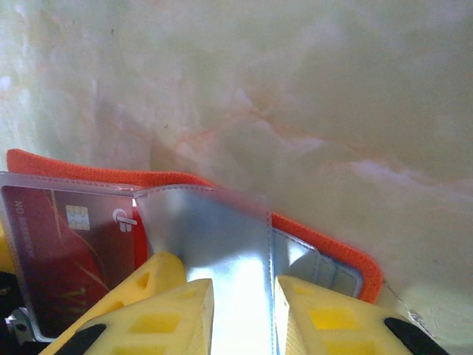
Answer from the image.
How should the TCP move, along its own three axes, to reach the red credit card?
left 67 mm, then up 0 mm, then forward 26 mm
